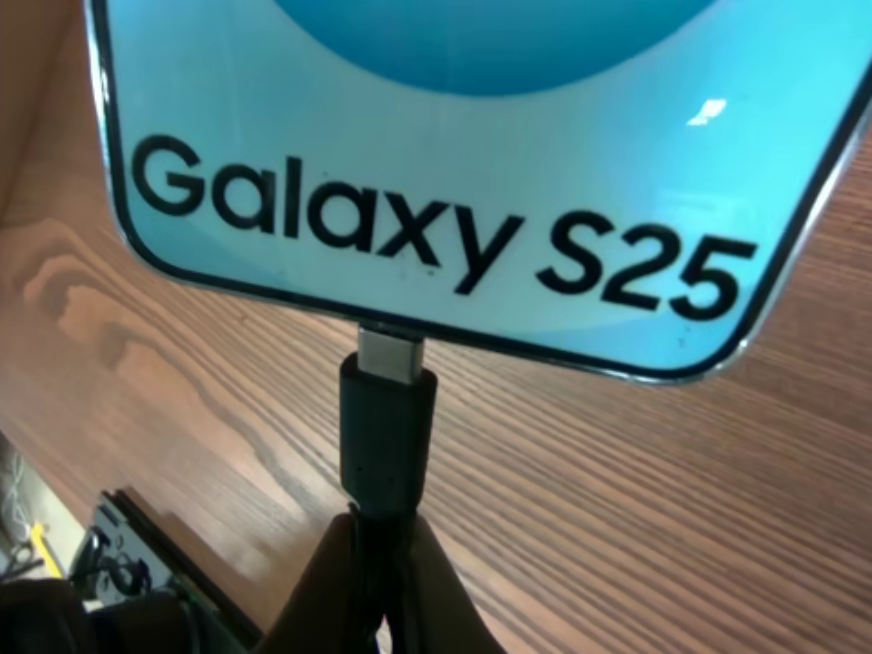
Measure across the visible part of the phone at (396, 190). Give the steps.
Physical size ≈ 7.1 cm
Edges: (111, 190), (832, 190)
Size in pixels = 832 − 111 = 721 px
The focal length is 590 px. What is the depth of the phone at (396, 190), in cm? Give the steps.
Distance = focal length × physical size / size in pixels = 590 × 7.1 / 721 = 5.8 cm
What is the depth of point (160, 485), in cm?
49.0
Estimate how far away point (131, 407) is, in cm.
52.8
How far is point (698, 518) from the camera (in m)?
0.272
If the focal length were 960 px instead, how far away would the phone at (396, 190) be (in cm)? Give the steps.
Distance = focal length × physical size / size in pixels = 960 × 7.1 / 721 = 9.5 cm
